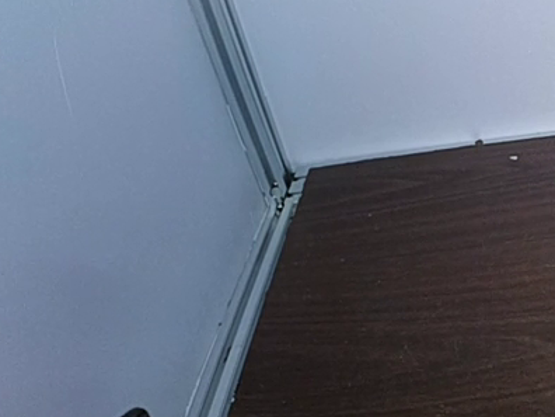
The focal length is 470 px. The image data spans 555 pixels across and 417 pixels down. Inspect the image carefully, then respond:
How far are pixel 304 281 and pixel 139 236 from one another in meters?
0.125

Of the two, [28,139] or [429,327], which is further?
[429,327]

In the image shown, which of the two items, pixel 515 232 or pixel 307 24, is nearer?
pixel 515 232

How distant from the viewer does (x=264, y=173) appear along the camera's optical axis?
0.489m

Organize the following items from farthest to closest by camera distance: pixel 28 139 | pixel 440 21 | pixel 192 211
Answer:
1. pixel 440 21
2. pixel 192 211
3. pixel 28 139

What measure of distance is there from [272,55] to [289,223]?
0.172 m

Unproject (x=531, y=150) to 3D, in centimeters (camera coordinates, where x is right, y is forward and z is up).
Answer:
(23.1, 38.4, 5.3)

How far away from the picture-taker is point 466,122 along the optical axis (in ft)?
1.454

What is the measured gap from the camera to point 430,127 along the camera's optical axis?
457mm

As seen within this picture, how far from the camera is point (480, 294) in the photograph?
0.915ft

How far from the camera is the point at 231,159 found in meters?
0.439

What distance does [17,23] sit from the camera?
0.221 meters

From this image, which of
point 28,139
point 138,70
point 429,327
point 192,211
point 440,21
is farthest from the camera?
point 440,21

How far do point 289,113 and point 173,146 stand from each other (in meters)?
0.173

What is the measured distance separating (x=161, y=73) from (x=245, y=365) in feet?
0.731

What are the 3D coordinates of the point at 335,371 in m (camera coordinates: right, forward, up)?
(0.033, 0.271, -0.098)

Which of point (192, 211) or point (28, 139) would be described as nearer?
point (28, 139)

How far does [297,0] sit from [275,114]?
0.408 ft

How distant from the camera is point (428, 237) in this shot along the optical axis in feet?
1.114

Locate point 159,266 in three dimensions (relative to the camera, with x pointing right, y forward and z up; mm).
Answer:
(-81, 312, -38)

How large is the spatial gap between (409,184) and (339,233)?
82mm

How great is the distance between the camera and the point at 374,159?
0.460 m

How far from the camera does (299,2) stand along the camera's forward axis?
0.420m
